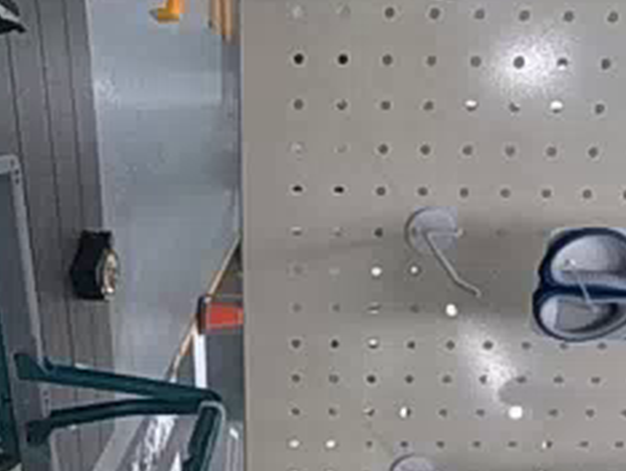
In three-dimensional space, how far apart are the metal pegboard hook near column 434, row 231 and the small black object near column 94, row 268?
Approx. 55.3 cm
